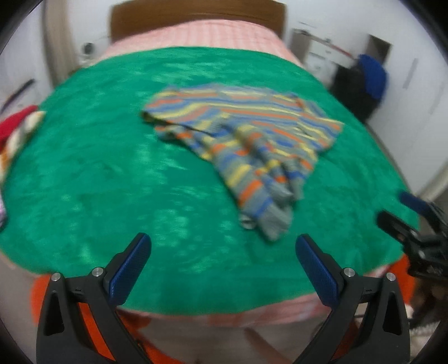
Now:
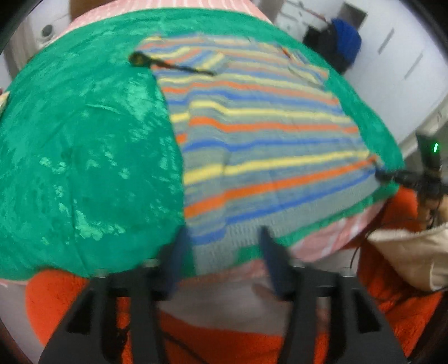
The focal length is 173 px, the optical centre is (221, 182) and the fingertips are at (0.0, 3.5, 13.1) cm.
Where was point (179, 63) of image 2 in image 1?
[183, 123]
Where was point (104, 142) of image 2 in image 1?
[109, 198]
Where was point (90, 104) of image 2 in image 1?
[103, 159]
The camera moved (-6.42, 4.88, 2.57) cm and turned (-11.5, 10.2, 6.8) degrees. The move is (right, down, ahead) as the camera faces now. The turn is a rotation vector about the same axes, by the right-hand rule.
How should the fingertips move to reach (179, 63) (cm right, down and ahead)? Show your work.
Same point in image 1: (183, 123)
Lens distortion: too large to triangulate
Depth by eye: about 21.8 cm
Right of the camera: about -6.7 cm
Down from the camera: about -18.6 cm
From the fingertips = (right, down, depth) - fingertips = (-6.7, -18.6, 21.8) - (0.0, 3.5, 13.1) = (-6.7, -22.1, 8.7) cm
Between the fingers? no
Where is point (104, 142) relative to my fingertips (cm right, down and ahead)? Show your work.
Same point in image 1: (109, 198)
Lens distortion: too large to triangulate
Depth by eye: about 15.4 cm
Right of the camera: about -12.9 cm
Down from the camera: about -4.3 cm
From the fingertips = (right, down, depth) - fingertips = (-12.9, -4.3, 15.4) - (0.0, 3.5, 13.1) = (-12.9, -7.8, 2.3) cm
Between the fingers? no
